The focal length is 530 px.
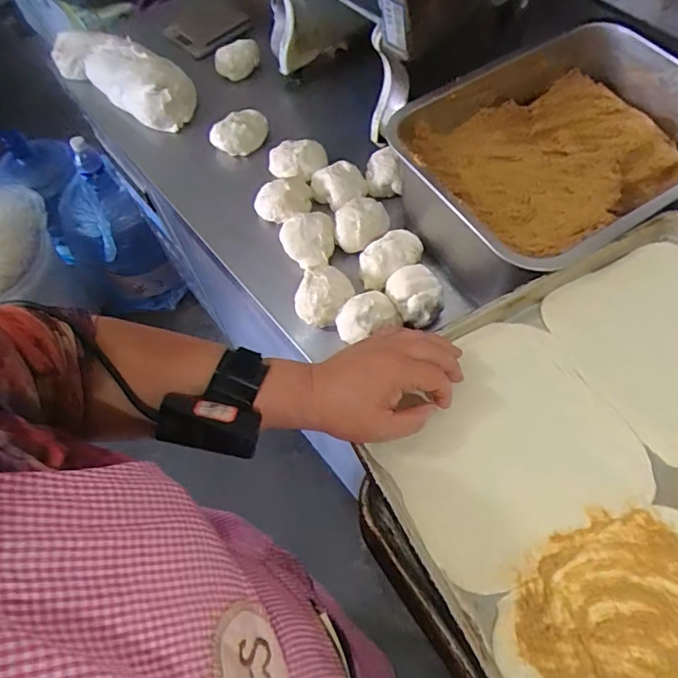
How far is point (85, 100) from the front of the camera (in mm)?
870

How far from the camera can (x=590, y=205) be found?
57.2cm

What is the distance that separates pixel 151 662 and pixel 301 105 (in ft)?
2.558

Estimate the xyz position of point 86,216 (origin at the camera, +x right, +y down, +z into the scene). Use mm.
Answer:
(-602, -293, 1257)

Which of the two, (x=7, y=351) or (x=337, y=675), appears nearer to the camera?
(x=7, y=351)

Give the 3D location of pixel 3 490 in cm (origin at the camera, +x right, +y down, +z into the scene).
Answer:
(-14.0, 6.3, 22.0)

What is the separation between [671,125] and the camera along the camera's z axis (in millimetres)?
656

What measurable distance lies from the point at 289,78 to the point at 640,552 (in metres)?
0.793

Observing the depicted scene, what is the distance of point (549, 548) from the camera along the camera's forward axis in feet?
1.311

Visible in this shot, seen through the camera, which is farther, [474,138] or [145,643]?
[474,138]

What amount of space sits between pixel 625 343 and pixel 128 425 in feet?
1.401

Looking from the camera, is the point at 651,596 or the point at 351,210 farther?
the point at 351,210

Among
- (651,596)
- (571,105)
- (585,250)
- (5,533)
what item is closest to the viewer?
(5,533)

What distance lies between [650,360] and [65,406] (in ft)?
1.560

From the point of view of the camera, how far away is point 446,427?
1.485 ft

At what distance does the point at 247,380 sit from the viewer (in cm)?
40.2

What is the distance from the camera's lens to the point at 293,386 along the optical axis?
0.403 metres

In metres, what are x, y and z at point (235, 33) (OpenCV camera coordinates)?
(-0.175, -0.514, 0.886)

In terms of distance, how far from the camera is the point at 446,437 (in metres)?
0.449

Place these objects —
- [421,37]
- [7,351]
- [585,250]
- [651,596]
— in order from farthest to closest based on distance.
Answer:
[421,37] > [585,250] > [651,596] > [7,351]

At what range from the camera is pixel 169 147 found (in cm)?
81.0

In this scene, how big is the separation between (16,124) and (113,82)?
30.63 inches
